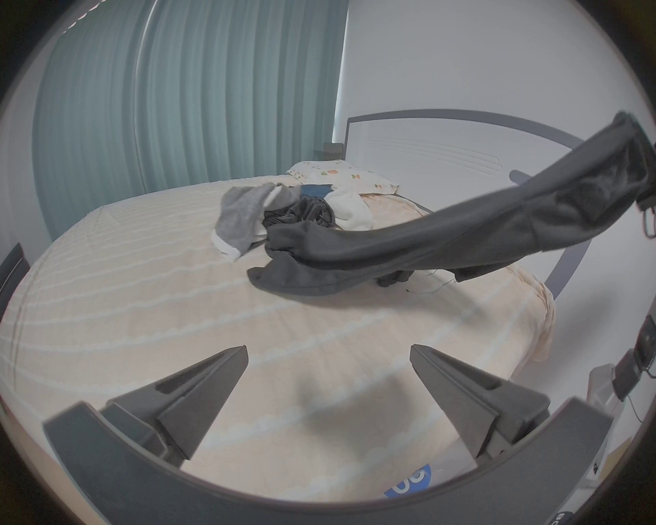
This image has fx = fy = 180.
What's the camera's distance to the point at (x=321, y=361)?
20.1 cm
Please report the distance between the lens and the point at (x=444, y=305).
28.5 cm
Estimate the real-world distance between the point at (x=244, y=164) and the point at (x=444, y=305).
166.2 cm
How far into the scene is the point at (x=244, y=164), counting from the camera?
131.9 cm
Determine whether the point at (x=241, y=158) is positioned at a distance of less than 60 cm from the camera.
No
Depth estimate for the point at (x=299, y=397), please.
16.3 cm
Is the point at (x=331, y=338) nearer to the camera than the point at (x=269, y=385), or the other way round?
The point at (x=269, y=385)
